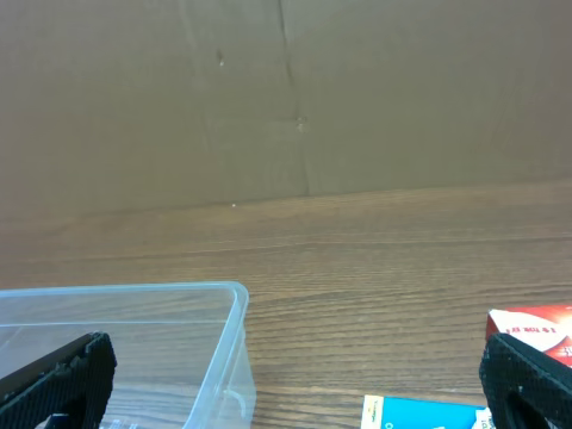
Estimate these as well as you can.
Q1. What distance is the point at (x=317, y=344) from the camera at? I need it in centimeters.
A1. 35

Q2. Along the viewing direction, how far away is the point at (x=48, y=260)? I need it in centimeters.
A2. 59

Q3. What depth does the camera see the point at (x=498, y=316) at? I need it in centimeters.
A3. 30

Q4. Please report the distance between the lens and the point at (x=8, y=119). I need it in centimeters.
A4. 67

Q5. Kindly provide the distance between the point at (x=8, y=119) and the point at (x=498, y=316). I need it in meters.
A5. 0.78

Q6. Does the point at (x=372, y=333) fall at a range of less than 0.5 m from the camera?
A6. Yes

